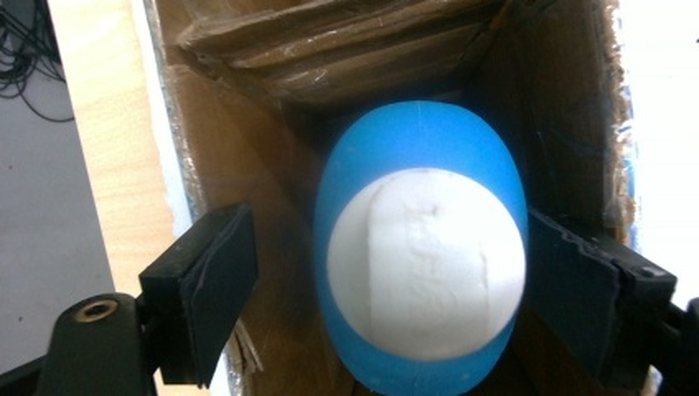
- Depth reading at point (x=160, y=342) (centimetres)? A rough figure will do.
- 6 cm
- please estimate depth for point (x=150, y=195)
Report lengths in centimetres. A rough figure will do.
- 30 cm
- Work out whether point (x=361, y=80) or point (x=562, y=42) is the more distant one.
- Point (x=361, y=80)
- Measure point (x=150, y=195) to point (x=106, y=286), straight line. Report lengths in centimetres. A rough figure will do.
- 99 cm
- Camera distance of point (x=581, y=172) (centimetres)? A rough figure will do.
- 9 cm
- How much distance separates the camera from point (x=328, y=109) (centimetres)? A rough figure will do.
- 20 cm
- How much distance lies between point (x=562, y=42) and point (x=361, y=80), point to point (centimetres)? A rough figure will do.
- 9 cm
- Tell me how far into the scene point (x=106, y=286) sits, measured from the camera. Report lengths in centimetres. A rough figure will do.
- 106 cm
